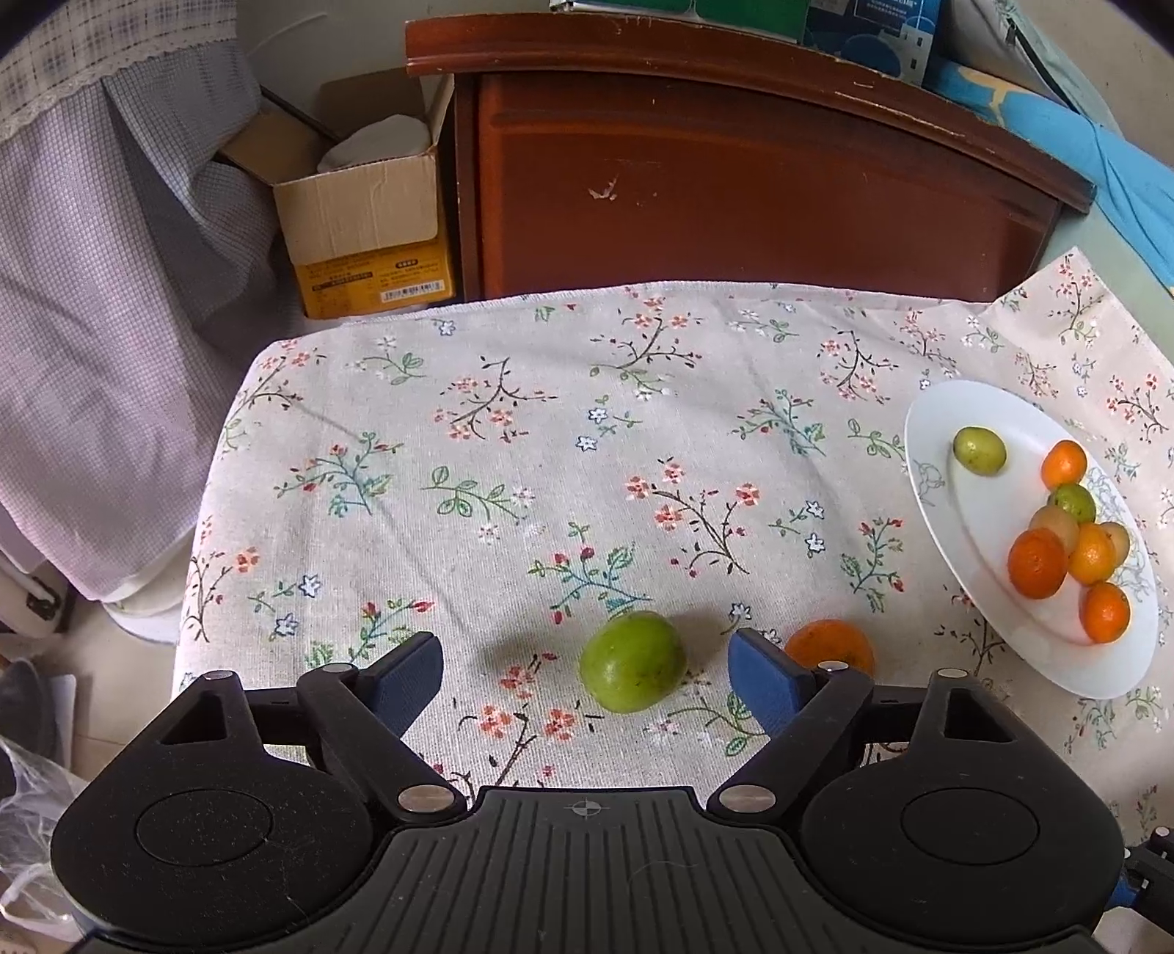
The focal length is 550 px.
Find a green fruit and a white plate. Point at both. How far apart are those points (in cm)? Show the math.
Green fruit: at (633, 660), depth ≈ 15.1 cm
White plate: at (976, 518), depth ≈ 21.9 cm
Offset in the image plane ≈ 18.0 cm
Depth offset = 21.9 − 15.1 = 6.8 cm
Distance = √(offset in the image plane² + depth offset²) = √(18.0² + 6.8²) = 19.2 cm
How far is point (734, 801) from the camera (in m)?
0.060
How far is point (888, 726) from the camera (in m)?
0.079
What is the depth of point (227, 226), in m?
0.287
